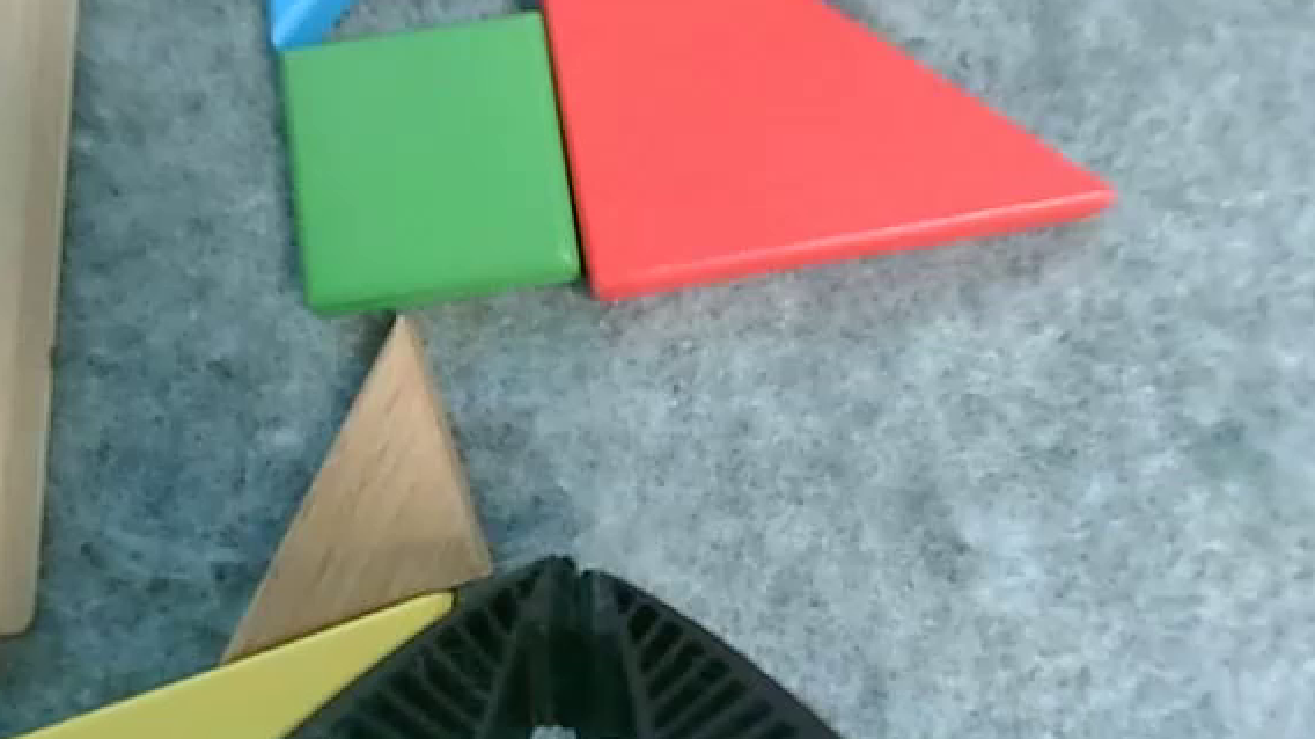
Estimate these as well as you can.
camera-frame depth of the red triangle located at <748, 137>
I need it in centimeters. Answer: Around 13.6 centimeters.
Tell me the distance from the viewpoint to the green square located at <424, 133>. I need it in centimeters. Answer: Around 13.7 centimeters.
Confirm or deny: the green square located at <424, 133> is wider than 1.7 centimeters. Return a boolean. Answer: True
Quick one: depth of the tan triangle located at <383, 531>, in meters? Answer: Around 0.129 meters.
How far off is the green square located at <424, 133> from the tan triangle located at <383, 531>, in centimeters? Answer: Around 5.2 centimeters.
